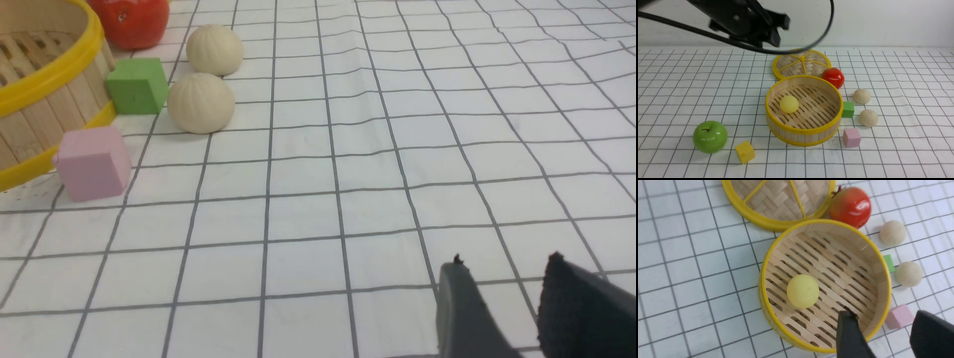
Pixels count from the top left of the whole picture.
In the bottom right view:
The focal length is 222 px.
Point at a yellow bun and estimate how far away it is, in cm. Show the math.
Position in the image: (802, 291)
Edges: (801, 309), (803, 274)
Apparent size = sqrt((803 - 801)^2 + (309 - 274)^2) = 35 px
Actual size: about 5.6 cm
Depth = focal length * actual size / apparent size = 222 * 5.6 / 35 = 35.5 cm
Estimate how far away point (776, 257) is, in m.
0.379
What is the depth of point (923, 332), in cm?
10.3
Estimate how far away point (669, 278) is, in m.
0.373
